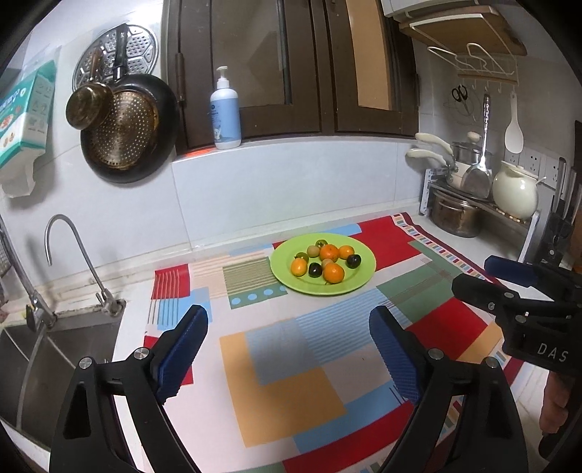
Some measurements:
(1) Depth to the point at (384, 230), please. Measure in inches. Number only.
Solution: 22.8
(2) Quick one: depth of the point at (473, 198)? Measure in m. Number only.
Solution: 0.454
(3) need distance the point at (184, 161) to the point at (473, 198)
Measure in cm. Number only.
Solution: 73.1
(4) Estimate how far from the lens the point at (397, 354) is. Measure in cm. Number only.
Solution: 7.6
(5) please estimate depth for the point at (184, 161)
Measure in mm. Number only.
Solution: 395
